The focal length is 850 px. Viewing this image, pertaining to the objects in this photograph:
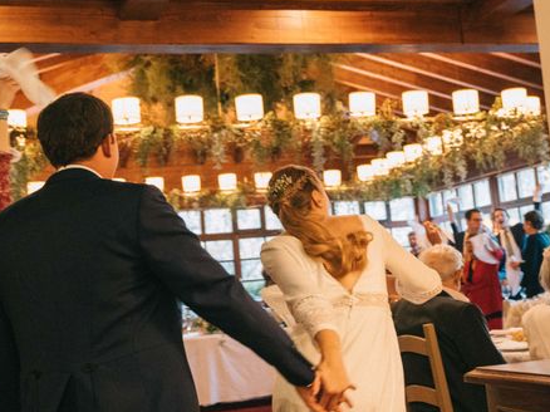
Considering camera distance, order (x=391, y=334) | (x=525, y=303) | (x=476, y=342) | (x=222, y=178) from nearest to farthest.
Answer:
(x=391, y=334) < (x=476, y=342) < (x=525, y=303) < (x=222, y=178)

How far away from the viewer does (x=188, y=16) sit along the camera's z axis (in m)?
6.16

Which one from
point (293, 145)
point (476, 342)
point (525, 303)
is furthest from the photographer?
point (293, 145)

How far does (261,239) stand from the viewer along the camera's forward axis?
16.8 metres

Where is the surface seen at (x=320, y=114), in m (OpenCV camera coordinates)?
(0.47, -0.93, 8.67)

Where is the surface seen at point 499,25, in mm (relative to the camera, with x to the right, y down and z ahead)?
(1808, -1453, 6838)

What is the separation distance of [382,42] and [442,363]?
3442 mm

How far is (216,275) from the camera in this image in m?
1.80

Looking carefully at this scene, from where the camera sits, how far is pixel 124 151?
14.3 m

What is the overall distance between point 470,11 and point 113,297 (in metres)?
5.64

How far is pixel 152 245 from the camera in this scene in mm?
1778

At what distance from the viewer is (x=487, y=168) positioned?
15264 millimetres

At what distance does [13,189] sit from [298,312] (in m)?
5.97

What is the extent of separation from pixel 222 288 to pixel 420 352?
194cm

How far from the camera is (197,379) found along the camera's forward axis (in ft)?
25.9

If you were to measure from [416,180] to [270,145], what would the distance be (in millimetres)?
4500

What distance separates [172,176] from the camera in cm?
1548

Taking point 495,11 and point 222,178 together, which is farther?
point 222,178

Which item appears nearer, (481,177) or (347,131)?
(347,131)

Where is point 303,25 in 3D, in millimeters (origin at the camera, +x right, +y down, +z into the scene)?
(213, -1359, 6407)

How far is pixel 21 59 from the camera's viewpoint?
274 cm

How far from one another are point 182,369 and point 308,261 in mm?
1067

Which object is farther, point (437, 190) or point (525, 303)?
point (437, 190)
